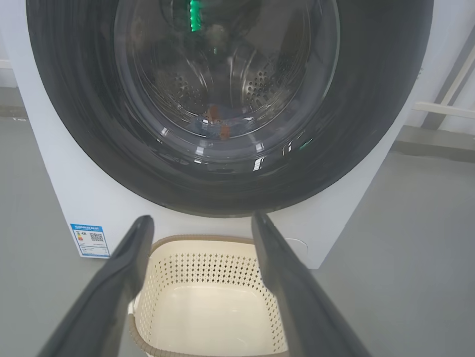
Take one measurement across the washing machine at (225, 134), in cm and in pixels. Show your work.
Actual size ~ 58.8 cm
Edges: (34, 134), (396, 134)
Apparent size = 396 - 34 = 362 px
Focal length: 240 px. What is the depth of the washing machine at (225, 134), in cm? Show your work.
Distance from the camera = focal length * actual size / apparent size = 240 * 58.8 / 362 = 39.0 cm
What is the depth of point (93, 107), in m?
0.340
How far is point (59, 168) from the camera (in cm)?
42.5
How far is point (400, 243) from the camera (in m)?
0.717
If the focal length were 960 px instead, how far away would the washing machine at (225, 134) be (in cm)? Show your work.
Distance from the camera = focal length * actual size / apparent size = 960 * 58.8 / 362 = 155.9 cm
